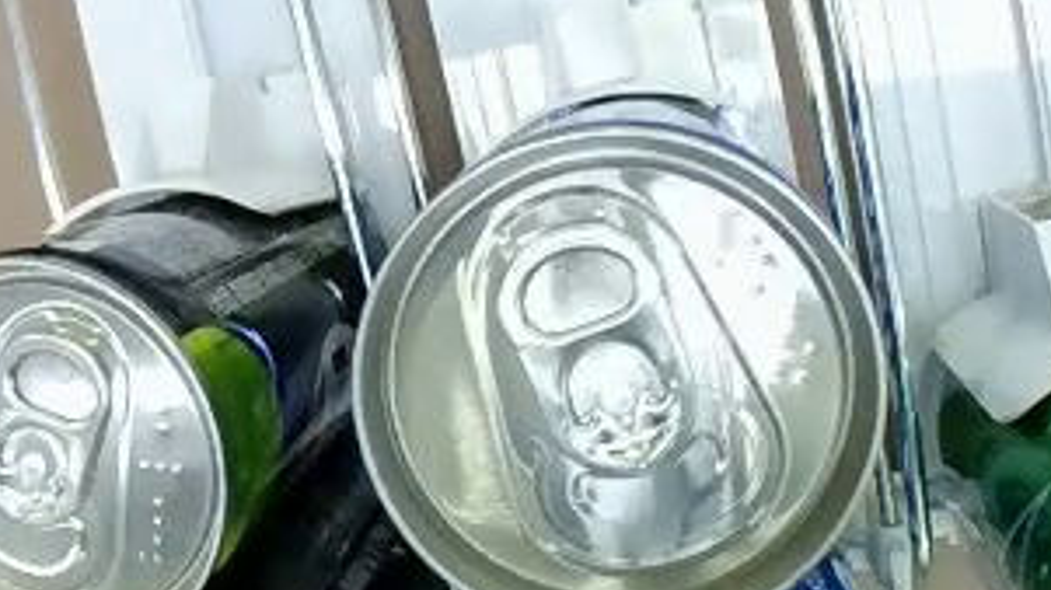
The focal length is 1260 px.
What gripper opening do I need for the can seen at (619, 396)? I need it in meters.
about 0.051m
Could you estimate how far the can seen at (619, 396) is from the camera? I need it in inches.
about 4.7in
